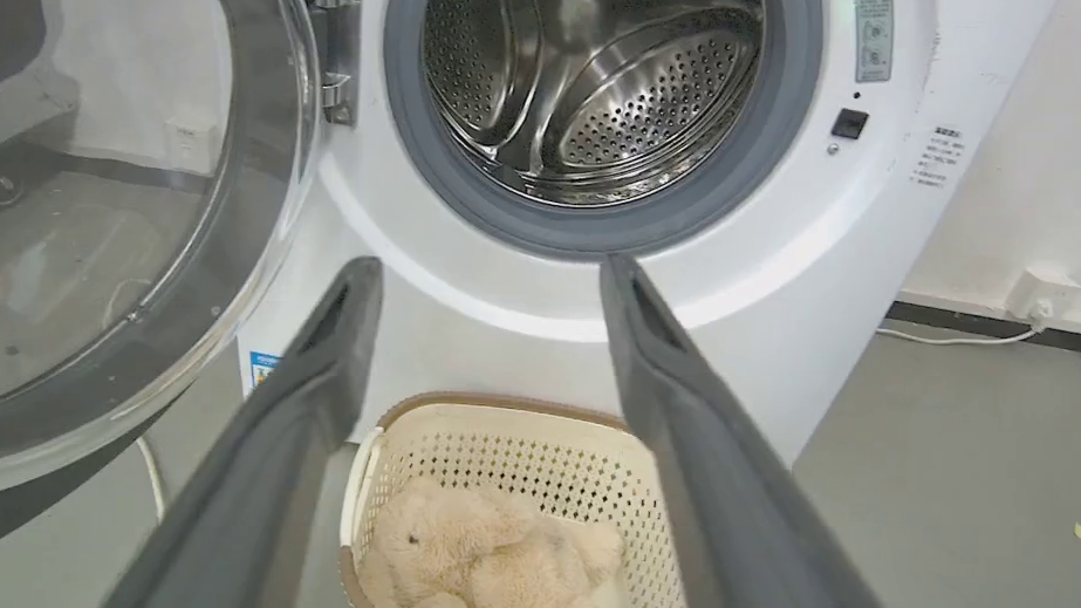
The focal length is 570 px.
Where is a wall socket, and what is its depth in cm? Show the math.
Pixel: (1044, 291)
Edges: (1016, 281), (1065, 313)
Size in pixels = sqrt((1065 - 1016)^2 + (313 - 281)^2) = 59 px
Real size ≈ 10.7 cm
Depth = focal length * real size / size in pixels = 570 * 10.7 / 59 = 103.4 cm
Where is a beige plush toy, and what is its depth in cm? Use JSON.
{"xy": [492, 572], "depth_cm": 47.2}
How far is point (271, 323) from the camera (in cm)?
57.5
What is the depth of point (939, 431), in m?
0.862
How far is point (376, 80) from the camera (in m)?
0.467
